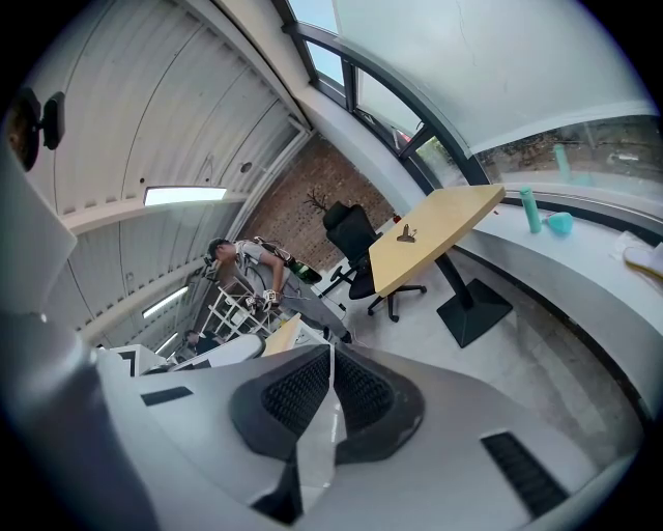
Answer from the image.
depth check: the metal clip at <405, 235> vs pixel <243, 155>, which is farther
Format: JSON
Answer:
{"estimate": "pixel <243, 155>"}
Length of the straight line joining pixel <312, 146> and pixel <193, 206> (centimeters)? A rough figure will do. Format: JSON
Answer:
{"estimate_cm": 247}
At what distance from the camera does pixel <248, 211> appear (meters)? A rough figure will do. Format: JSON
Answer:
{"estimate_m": 3.00}
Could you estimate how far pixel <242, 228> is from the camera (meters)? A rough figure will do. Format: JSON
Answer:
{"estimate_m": 3.44}
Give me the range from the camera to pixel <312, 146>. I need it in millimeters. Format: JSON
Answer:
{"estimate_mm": 2672}
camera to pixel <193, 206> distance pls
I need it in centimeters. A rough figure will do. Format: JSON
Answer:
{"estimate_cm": 203}
